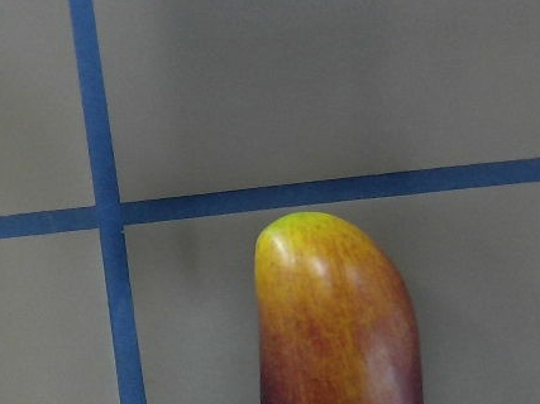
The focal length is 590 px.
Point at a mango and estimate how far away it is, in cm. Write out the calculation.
Location: (339, 370)
Endpoints: (261, 373), (420, 365)
Apparent span = sqrt((420 - 261)**2 + (373 - 365)**2) = 159 px
True span ~ 5.8 cm
Depth = focal length * true span / apparent span = 590 * 5.8 / 159 = 21.5 cm
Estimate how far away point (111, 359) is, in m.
0.255
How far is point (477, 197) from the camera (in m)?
0.249
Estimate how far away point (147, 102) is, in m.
0.246
